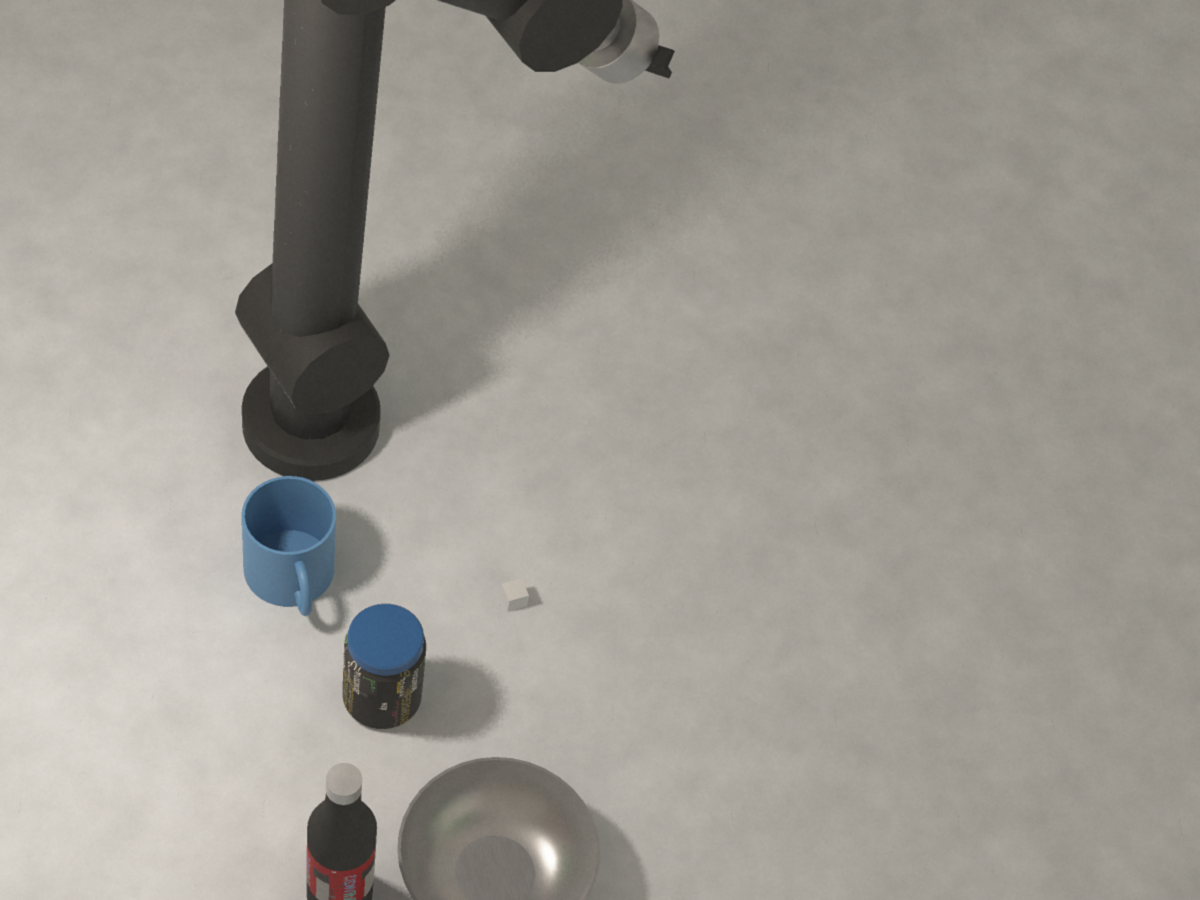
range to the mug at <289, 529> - 2.24 m.
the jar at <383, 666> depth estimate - 2.04 m.
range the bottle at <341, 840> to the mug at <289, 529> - 0.44 m.
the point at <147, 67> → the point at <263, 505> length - 0.66 m.
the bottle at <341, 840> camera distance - 1.89 m.
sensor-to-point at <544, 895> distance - 2.05 m.
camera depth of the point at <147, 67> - 2.58 m.
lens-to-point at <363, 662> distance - 2.04 m.
